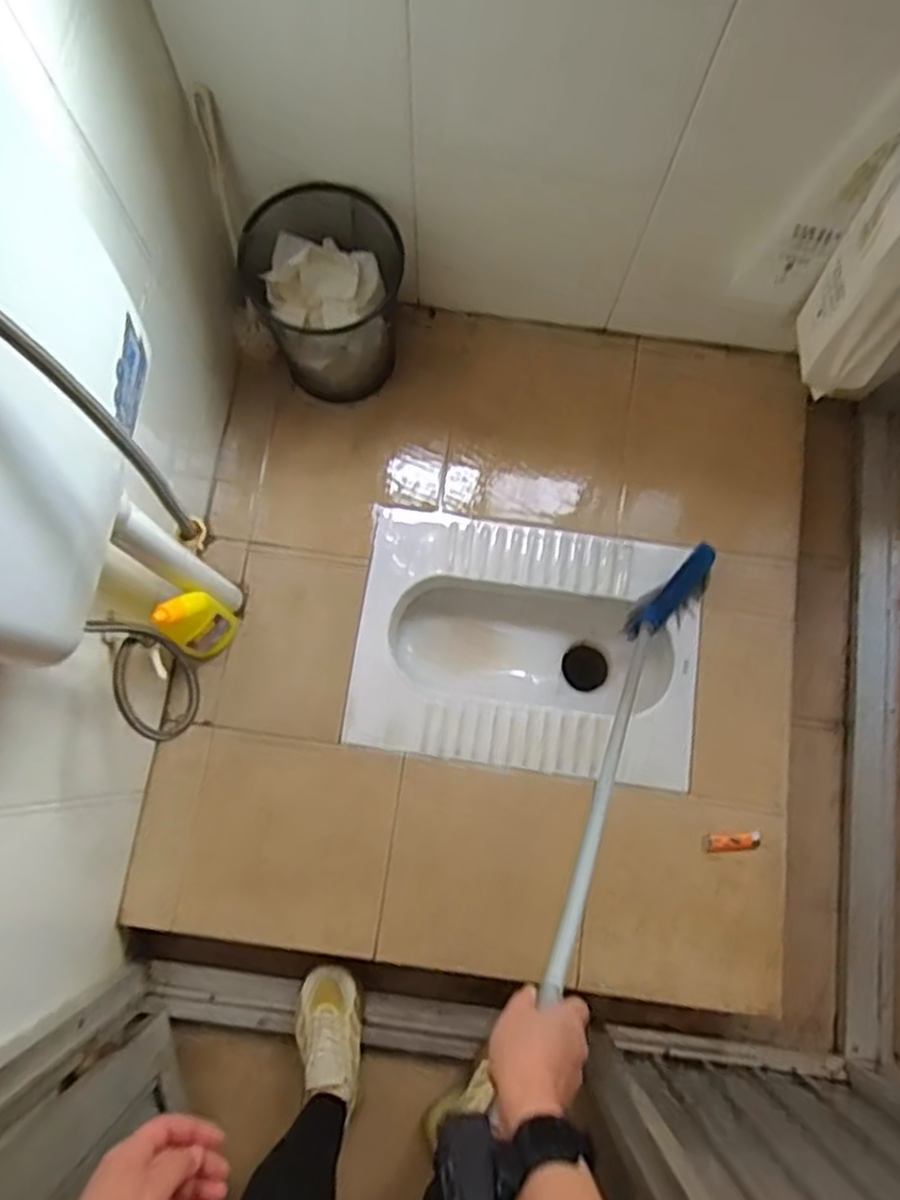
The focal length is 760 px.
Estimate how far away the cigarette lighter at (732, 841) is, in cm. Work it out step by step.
Opposite edges: (703, 845), (761, 841)
Real size ≈ 8.5 cm
Size in the image = sqrt((761 - 703)^2 + (845 - 841)^2) = 58 px
Distance from the camera = focal length * real size / size in the image = 760 * 8.5 / 58 = 111.4 cm
